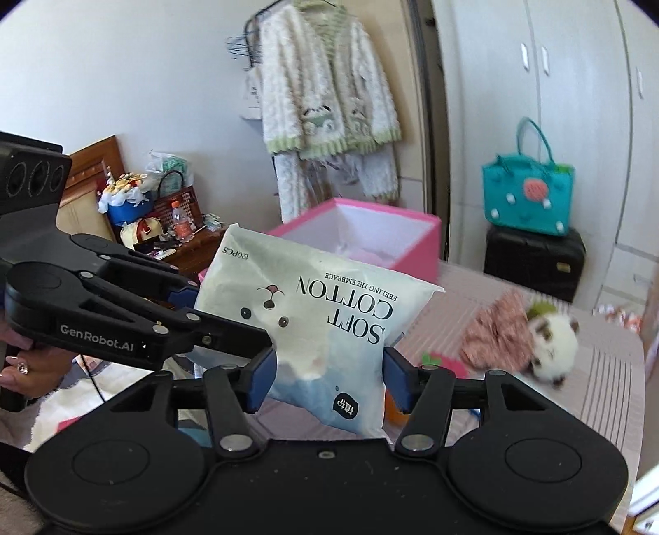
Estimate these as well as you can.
**Question:** In three-dimensional space, how far apart are the spot at pixel <585, 347> and the spot at pixel <345, 205>?
1. 3.8 inches
2. 17.8 inches
3. 38.5 inches
4. 8.3 inches
**Answer:** 2

**Question:** In three-dimensional space, how far apart are the spot at pixel <342, 206> and the spot at pixel <132, 193>?
1. 10.0 inches
2. 19.5 inches
3. 5.2 inches
4. 37.9 inches
**Answer:** 4

**Question:** In three-dimensional space, how far apart are the spot at pixel <538, 314> and the spot at pixel <186, 166>?
1. 56.8 inches
2. 115.1 inches
3. 28.0 inches
4. 13.8 inches
**Answer:** 1

